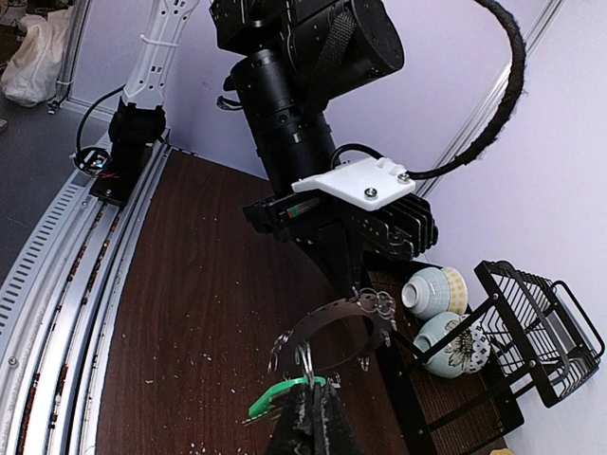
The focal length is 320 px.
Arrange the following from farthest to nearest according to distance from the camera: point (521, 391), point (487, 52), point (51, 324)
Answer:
point (487, 52)
point (521, 391)
point (51, 324)

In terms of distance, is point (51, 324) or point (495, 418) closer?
point (51, 324)

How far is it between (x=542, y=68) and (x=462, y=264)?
22.51 inches

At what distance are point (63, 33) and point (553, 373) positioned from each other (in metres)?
1.02

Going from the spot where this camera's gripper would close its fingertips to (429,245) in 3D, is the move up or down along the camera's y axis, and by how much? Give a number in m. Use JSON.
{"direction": "up", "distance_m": 0.043}

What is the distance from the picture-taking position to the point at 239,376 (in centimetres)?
36.7

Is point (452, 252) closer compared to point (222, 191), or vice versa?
point (222, 191)

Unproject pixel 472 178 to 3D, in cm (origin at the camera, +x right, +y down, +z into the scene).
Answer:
(44.5, -12.4, 78.2)

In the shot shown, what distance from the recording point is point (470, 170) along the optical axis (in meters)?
0.79

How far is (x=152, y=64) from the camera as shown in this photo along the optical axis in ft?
1.30

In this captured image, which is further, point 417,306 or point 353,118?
point 353,118

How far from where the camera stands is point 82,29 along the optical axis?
0.49 meters

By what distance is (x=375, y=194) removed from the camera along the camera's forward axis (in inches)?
6.39

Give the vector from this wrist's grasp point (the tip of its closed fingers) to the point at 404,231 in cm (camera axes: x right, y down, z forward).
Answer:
(4.8, -5.1, 6.8)

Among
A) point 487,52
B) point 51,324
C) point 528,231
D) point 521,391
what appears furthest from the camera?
point 487,52

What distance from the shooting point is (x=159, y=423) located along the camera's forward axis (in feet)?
0.90

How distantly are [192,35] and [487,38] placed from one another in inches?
28.28

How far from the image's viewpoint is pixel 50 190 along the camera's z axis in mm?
402

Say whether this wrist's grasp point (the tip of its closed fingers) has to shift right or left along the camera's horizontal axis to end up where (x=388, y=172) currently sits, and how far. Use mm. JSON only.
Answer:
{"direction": "right", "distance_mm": 46}

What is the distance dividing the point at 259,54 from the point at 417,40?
62.1 centimetres

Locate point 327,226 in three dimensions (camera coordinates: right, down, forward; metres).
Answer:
(0.014, 0.001, 0.219)

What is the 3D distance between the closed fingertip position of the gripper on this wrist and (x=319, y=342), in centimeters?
40.2

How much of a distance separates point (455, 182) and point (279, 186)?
2.473ft

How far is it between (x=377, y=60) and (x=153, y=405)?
37.6cm

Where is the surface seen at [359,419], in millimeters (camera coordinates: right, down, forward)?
(75, 277, 396)

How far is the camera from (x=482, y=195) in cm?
74.0

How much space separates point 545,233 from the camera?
1.821ft
